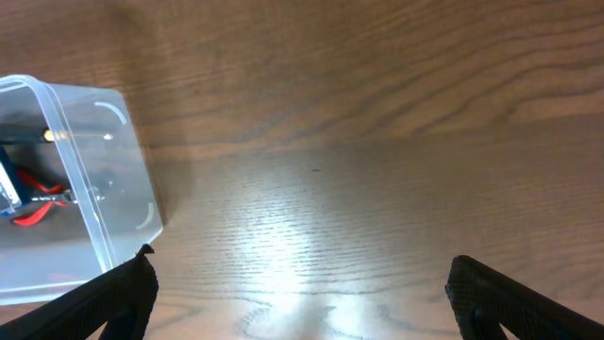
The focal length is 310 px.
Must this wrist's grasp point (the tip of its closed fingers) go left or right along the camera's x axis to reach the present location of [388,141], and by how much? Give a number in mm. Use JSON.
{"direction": "right", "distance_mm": 83}

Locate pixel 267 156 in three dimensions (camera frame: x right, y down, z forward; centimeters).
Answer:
(-3.2, -1.2, 30.8)

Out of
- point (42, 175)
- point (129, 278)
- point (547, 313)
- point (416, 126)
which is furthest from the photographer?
point (42, 175)

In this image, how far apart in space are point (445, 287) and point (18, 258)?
511mm

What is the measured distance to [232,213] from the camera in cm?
33.1

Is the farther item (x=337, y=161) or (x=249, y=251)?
(x=249, y=251)

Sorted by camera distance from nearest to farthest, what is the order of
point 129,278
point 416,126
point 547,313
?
point 547,313, point 129,278, point 416,126

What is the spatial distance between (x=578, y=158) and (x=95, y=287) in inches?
13.67

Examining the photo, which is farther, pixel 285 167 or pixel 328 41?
pixel 285 167

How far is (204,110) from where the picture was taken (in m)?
0.308

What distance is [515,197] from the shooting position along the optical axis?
27.8cm

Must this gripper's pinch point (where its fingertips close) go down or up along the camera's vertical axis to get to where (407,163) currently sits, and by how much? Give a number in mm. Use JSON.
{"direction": "up", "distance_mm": 39}

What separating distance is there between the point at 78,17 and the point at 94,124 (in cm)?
12.5

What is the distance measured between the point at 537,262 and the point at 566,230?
3.8 centimetres

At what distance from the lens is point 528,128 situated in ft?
0.861

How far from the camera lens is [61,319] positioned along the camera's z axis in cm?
6.1

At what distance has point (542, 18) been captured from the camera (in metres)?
0.241

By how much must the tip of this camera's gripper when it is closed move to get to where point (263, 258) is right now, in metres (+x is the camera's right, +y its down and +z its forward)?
(-0.039, 0.064, 0.243)

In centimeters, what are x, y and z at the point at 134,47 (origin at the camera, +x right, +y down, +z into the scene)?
(-16.5, -12.1, 30.4)

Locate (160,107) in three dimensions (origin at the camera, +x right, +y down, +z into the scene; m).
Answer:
(-0.143, -0.063, 0.315)

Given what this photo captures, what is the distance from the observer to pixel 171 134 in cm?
32.0

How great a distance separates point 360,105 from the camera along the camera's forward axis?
11.07 inches

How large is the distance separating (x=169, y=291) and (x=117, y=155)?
181mm

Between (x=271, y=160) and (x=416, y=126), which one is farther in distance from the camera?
(x=271, y=160)

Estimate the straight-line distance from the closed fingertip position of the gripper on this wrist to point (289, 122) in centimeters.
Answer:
21.7

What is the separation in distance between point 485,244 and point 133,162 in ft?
1.184

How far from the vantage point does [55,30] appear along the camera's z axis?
0.314 metres
